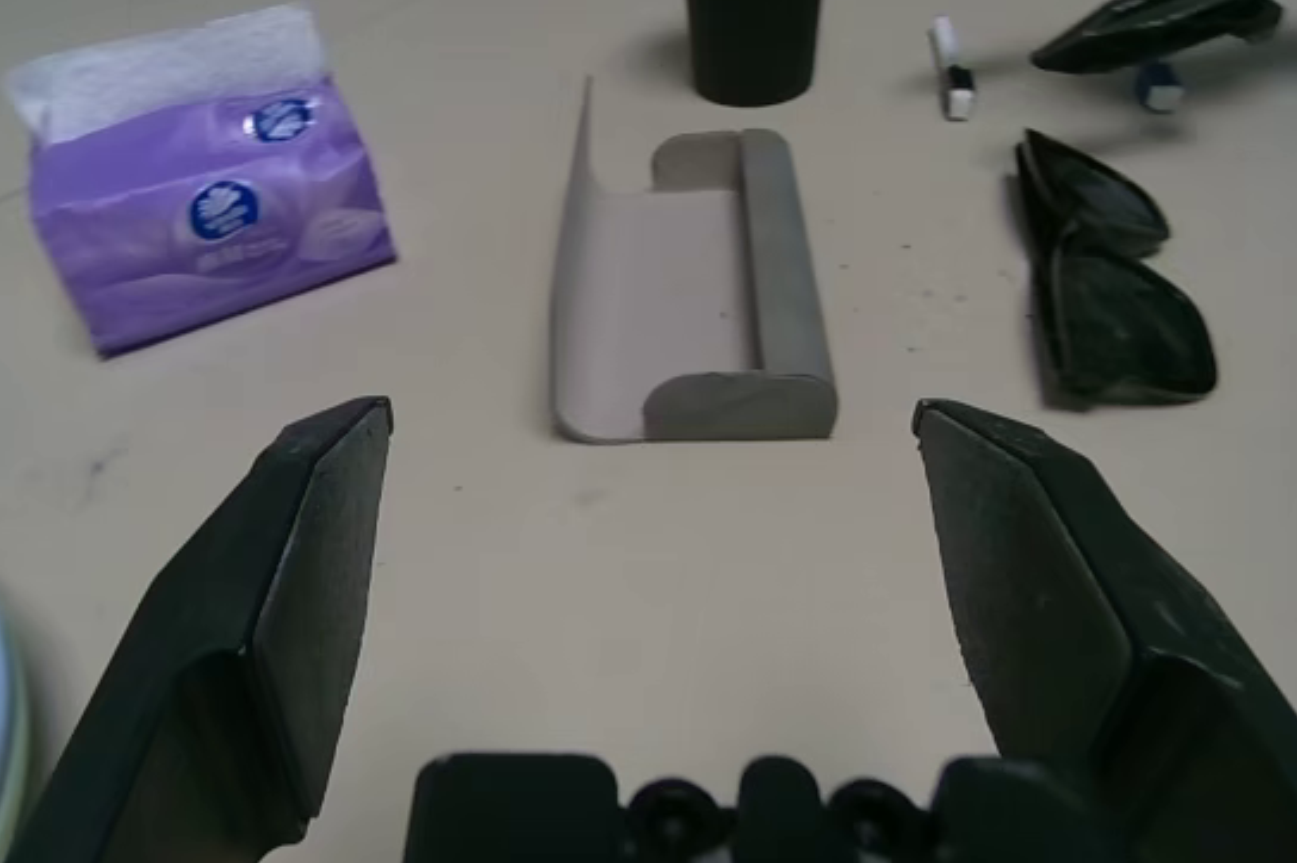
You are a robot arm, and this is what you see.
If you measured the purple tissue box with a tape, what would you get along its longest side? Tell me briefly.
The span of the purple tissue box along its longest direction is 112 millimeters.
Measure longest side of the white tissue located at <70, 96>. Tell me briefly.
The longest side of the white tissue located at <70, 96> is approximately 109 millimeters.
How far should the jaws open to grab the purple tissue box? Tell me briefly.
Side to side, the width of the purple tissue box is about 77 millimeters.
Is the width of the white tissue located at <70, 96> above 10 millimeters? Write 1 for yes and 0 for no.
1
